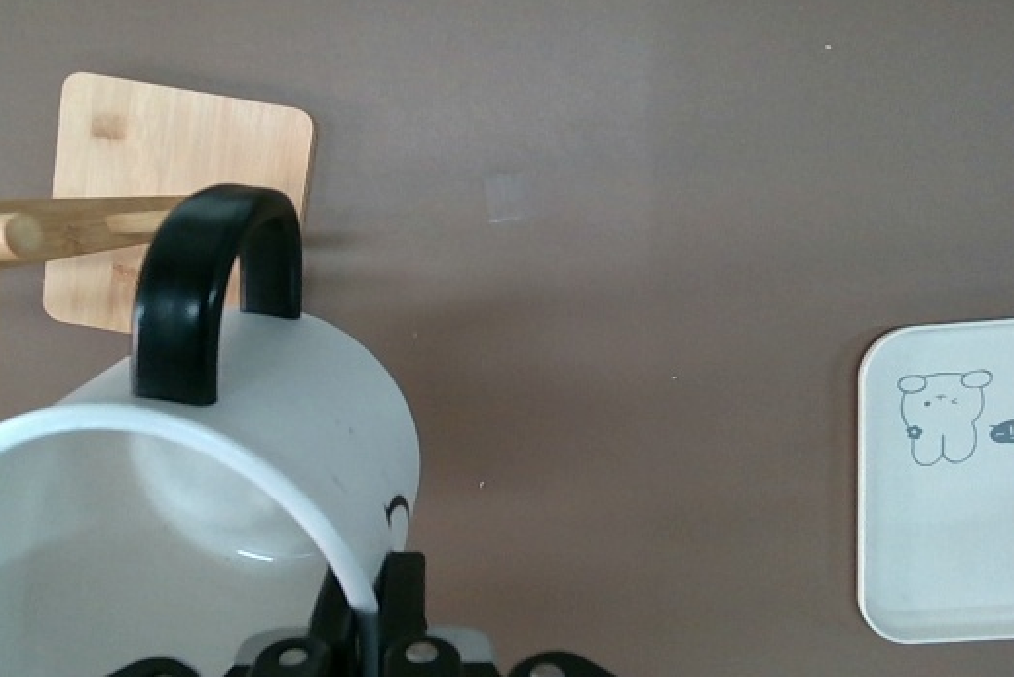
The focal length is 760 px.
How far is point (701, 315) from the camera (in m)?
0.486
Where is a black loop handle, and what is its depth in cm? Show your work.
Location: (227, 223)
Endpoints: (213, 403), (222, 185)
Size in the image = √((222 - 213)² + (403 - 185)²) = 218 px
True size ≈ 4.1 cm
Distance = focal length · true size / size in the image = 760 · 4.1 / 218 = 14.3 cm
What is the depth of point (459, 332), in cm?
49.4
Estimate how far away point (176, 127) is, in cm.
47.4
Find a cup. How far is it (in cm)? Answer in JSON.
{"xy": [156, 516], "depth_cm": 20.3}
